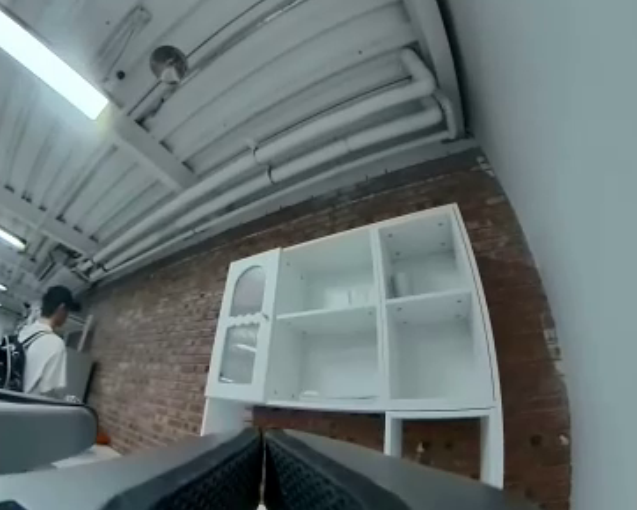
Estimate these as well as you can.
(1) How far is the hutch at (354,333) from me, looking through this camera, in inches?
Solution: 42.2 in or so.
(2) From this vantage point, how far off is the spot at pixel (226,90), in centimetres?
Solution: 150.7 cm from the camera.
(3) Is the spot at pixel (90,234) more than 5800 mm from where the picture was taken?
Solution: No.
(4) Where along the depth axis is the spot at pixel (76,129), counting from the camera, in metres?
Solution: Roughly 1.462 m from the viewpoint.
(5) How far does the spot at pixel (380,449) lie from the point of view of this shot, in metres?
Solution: Its depth is about 0.841 m.
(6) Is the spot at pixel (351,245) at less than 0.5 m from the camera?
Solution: No.
